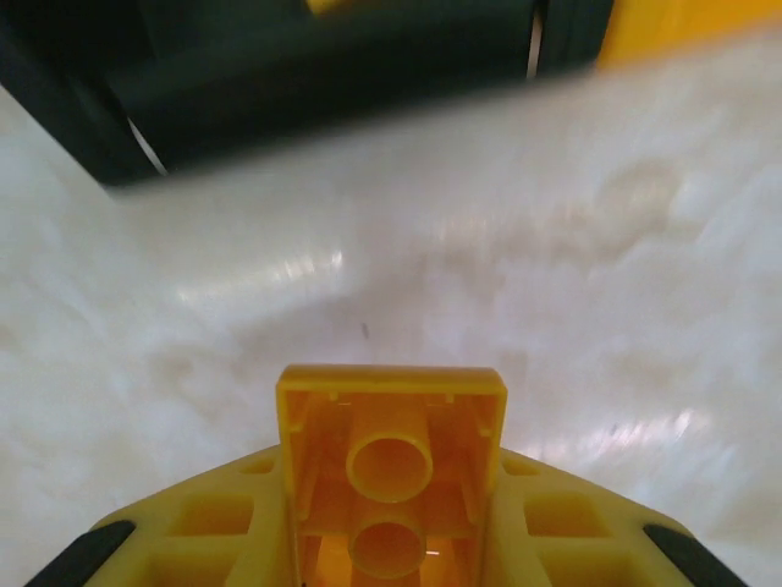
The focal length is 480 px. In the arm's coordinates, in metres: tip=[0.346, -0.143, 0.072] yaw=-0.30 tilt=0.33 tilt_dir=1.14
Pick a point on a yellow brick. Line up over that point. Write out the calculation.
Yellow brick: at (391, 465)
Where the gripper would land: (387, 473)
Error right in the image: about 0.000 m
Error up in the image: about 0.011 m
Image right, in the arm's axes = (cos(yaw), sin(yaw)) = (cos(-0.30), sin(-0.30)) = (0.955, -0.296)
Image up, in the arm's axes = (-sin(yaw), cos(yaw)) = (0.296, 0.955)
Move = error right * image right + error up * image up = 0.000 * (0.955, -0.296) + 0.011 * (0.296, 0.955) = (0.003, 0.011) m
New position = tip + move = (0.346, -0.143) + (0.003, 0.011) = (0.349, -0.132) m
Distance to move = sqrt(0.003^2 + 0.011^2) = 0.011 m
Already lined up (within 0.02 m)? 0.011 < 0.02, so yes
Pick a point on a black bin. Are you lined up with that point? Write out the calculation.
Black bin: at (306, 73)
Where the gripper would land: (387, 473)
Error right in the image: about -0.018 m
Error up in the image: about 0.080 m
Image right, in the arm's axes = (cos(yaw), sin(yaw)) = (cos(-0.30), sin(-0.30)) = (0.955, -0.296)
Image up, in the arm's axes = (-sin(yaw), cos(yaw)) = (0.296, 0.955)
Move = error right * image right + error up * image up = -0.018 * (0.955, -0.296) + 0.080 * (0.296, 0.955) = (0.006, 0.082) m
New position = tip + move = (0.346, -0.143) + (0.006, 0.082) = (0.352, -0.061) m
Distance to move = sqrt(0.006^2 + 0.082^2) = 0.082 m
Lined up (within 0.02 m)? 0.082 >= 0.02, so no
